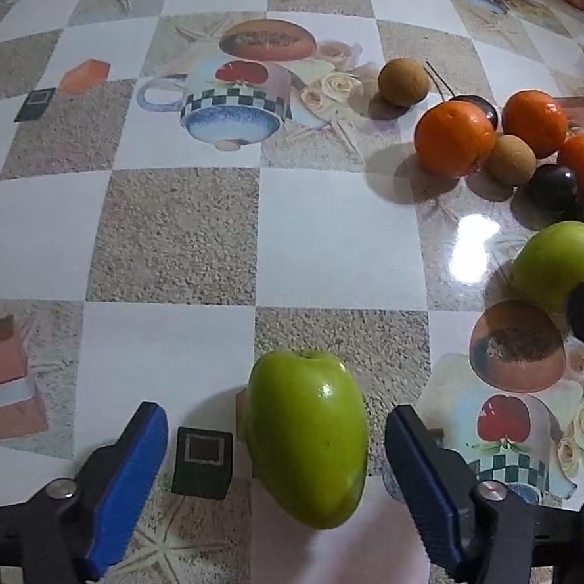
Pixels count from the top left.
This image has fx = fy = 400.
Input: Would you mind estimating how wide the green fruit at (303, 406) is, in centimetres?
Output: Maybe 3.6 centimetres.
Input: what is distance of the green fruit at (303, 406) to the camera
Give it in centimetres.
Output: The depth is 10.7 centimetres.
